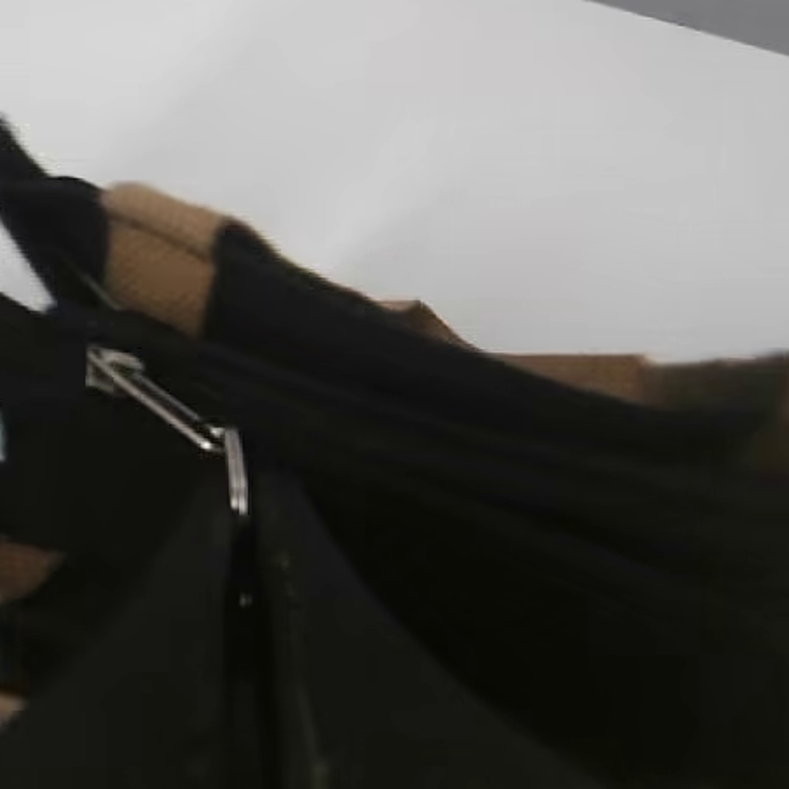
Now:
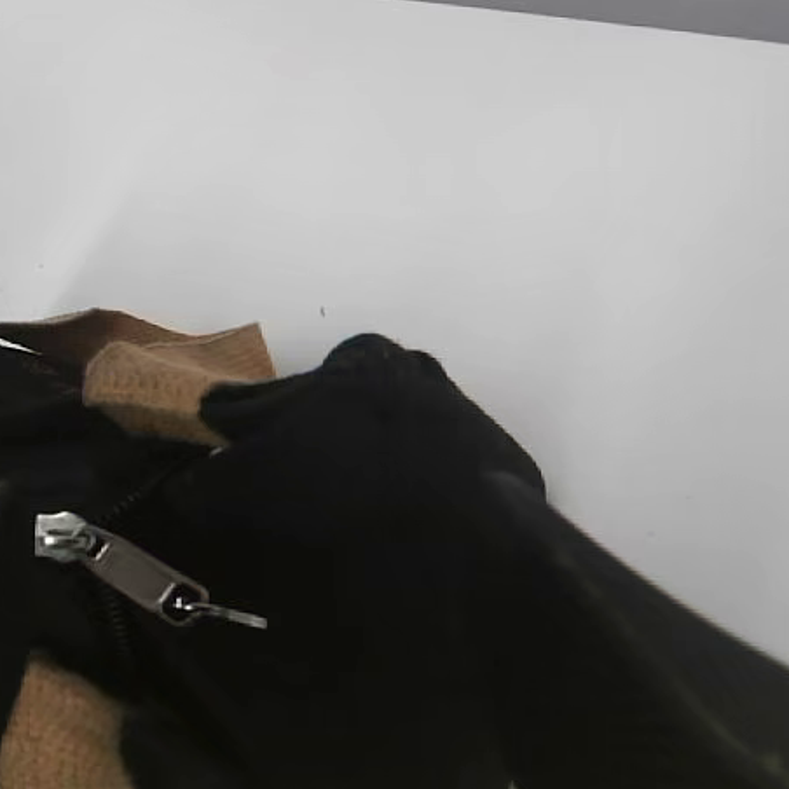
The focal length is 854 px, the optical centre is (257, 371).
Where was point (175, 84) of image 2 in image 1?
[404, 60]
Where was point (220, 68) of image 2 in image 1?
[458, 51]
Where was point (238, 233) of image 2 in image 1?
[462, 230]
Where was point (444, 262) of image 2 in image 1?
[709, 303]
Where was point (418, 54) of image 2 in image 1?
[695, 71]
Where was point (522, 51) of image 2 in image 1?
out of view
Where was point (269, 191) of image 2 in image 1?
[503, 190]
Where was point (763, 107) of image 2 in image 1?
out of view
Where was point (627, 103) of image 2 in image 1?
out of view
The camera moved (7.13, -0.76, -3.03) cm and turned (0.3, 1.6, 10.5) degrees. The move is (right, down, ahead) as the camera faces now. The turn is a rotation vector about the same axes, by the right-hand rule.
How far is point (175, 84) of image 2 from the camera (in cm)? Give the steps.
In image 1: (404, 60)
Lens distortion: small
With the camera's turn undone = (404, 60) rotated by (-0.3, -1.6, -10.5) degrees = (321, 47)
Disparity in x = 321 − 175 = 146 px
Pixels from centre = 321 − 257 = 64 px
Depth = (focal length × move right − pixels from centre × move ahead) / disparity = (854 × 7.13 − 64 × (-3.03)) / 146 = (6089.02 − (-193.92)) / 146 = 6282.94 / 146 = 43.0 cm
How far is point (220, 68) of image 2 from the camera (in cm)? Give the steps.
In image 1: (458, 51)
Lens distortion: small
With the camera's turn undone = (458, 51) rotated by (-0.3, -1.6, -10.5) degrees = (372, 29)
Disparity in x = 372 − 220 = 152 px
Pixels from centre = 372 − 257 = 115 px
Depth = (focal length × move right − pixels from centre × move ahead) / disparity = (854 × 7.13 − 115 × (-3.03)) / 152 = (6089.02 − (-348.45)) / 152 = 6437.47 / 152 = 42.4 cm
